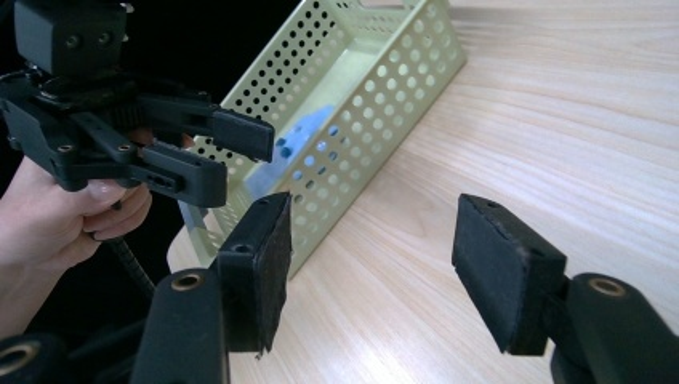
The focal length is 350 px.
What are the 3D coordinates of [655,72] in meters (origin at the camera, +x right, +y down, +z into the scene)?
(0.196, -0.074, 0.214)

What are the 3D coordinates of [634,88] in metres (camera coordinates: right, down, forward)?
(0.186, -0.065, 0.217)

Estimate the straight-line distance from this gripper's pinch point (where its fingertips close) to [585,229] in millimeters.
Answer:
158

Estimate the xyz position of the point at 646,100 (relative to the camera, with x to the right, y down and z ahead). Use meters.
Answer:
(0.187, -0.056, 0.210)

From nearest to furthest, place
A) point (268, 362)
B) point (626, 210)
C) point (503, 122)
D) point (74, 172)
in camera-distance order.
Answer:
point (74, 172) → point (626, 210) → point (503, 122) → point (268, 362)

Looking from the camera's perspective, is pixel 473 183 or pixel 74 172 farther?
pixel 473 183

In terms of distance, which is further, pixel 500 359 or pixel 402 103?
pixel 402 103

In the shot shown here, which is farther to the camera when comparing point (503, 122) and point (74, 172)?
point (503, 122)

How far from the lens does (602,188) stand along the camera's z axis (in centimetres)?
20.2

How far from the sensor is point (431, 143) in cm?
29.9

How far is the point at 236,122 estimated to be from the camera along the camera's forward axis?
21.0 centimetres

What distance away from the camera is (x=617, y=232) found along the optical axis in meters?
0.188

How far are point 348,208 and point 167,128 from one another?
165mm

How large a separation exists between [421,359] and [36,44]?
276 mm

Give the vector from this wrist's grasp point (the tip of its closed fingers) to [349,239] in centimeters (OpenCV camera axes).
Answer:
(0.1, 3.5, 19.3)

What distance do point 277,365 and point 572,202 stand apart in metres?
0.249

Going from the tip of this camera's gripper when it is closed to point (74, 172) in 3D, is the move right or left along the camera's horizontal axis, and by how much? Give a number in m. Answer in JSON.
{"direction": "left", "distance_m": 0.126}

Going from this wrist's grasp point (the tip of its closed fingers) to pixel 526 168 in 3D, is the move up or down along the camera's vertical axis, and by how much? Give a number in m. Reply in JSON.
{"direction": "up", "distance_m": 0.022}

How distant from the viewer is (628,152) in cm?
20.3

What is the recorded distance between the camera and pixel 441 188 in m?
0.272

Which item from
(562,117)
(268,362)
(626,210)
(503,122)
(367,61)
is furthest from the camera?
(367,61)

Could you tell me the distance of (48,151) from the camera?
0.153 m

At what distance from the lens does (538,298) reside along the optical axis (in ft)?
0.211

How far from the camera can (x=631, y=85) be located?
219 mm

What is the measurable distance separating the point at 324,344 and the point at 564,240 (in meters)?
0.182

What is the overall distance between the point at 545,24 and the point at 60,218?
37.2 centimetres

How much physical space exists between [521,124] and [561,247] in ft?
0.320
